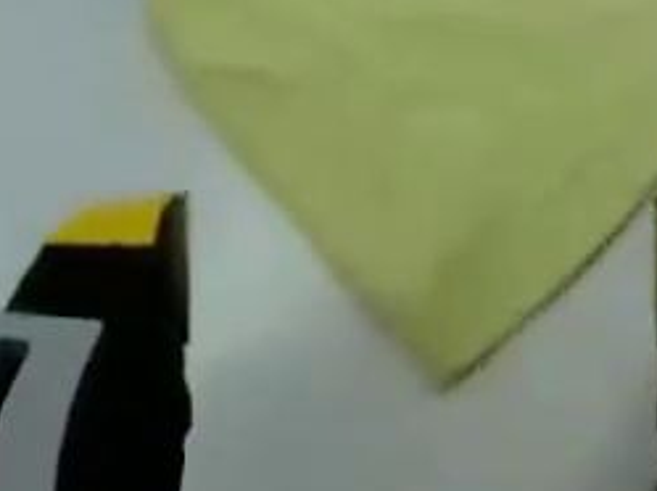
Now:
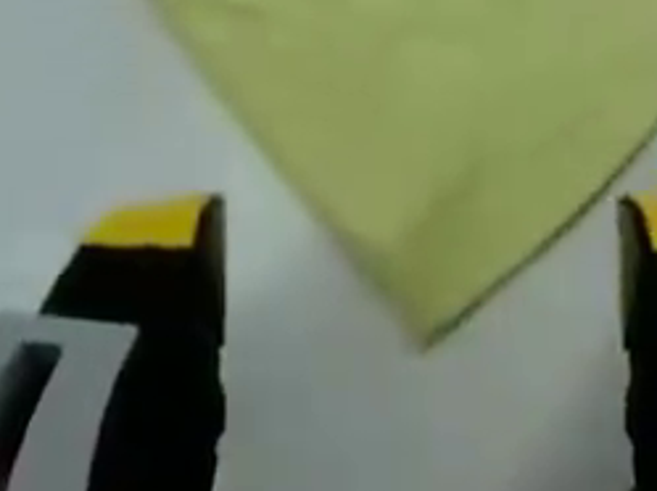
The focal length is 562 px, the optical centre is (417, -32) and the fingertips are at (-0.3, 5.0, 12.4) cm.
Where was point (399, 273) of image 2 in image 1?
[416, 325]
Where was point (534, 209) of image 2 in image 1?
[543, 261]
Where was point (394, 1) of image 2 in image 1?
[404, 62]
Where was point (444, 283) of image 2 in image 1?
[459, 333]
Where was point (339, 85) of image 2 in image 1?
[354, 149]
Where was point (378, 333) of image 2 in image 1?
[396, 378]
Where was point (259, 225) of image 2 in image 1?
[280, 283]
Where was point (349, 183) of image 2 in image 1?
[363, 242]
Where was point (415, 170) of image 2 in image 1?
[429, 227]
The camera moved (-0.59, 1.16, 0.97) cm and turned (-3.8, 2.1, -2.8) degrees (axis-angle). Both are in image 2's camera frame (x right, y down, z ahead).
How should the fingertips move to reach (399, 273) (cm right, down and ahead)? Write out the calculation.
Match in image 1: (416, 325)
Lens distortion: significant, but it mostly cancels in the depth
Corrected for the turn = (416, 325) rotated by (3.8, -2.1, 2.8) degrees = (380, 274)
Shift in x = 380 - 399 = -19 px
Pixels from centre = 380 - 417 = -37 px
Depth = (focal length * move right - pixels from centre * move ahead) / shift = (562 * (-0.59) - (-37) * 0.97) / (-19) = (-331.58 - (-35.89)) / (-19) = -295.69 / (-19) = 15.6 cm
Right of the camera ~ -0.5 cm
Down from the camera ~ 9.5 cm
From the fingertips = (right, down, depth) - fingertips = (-0.5, 9.5, 15.6) - (-0.3, 5.0, 12.4) = (-0.2, 4.5, 3.2) cm
Would the fingertips close on that exact spot? no
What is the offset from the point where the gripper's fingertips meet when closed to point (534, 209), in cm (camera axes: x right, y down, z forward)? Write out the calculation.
Match in image 1: (543, 261)
Lens distortion: too large to triangulate
Depth ~ 17.7 cm
Right of the camera ~ 4.0 cm
Down from the camera ~ 8.3 cm
From the fingertips = (right, down, depth) - fingertips = (4.0, 8.3, 17.7) - (-0.3, 5.0, 12.4) = (4.3, 3.3, 5.3) cm
Would the fingertips close on that exact spot? no
